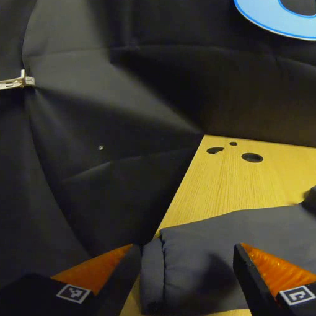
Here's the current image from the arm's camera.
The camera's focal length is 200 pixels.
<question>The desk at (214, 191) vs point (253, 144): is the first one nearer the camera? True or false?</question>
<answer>True.</answer>
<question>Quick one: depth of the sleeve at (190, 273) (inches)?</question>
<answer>6.2</answer>
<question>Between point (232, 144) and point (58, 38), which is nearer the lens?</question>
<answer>point (58, 38)</answer>
